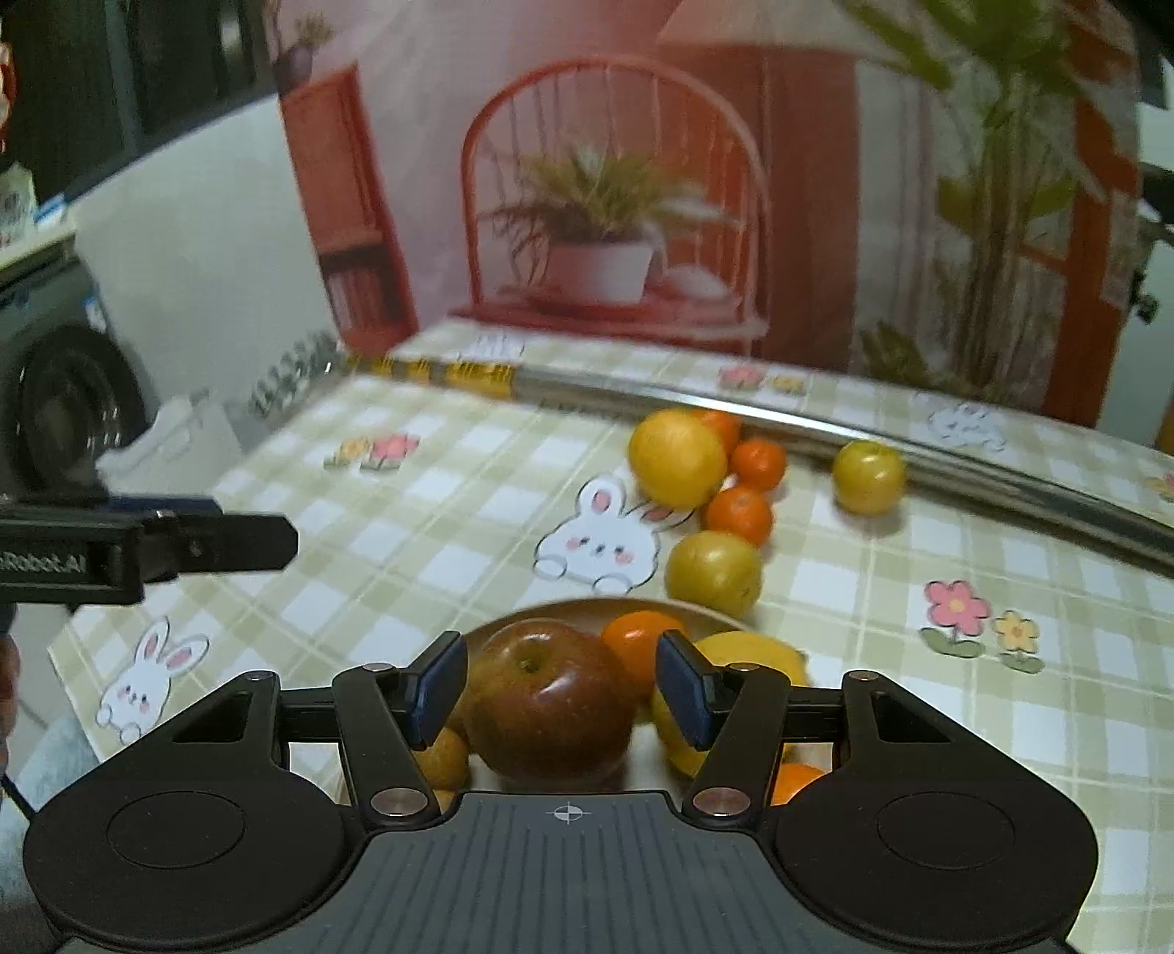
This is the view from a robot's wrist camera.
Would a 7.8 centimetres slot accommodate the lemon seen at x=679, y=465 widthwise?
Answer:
Yep
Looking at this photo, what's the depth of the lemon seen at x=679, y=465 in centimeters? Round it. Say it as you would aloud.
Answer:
Thirty centimetres
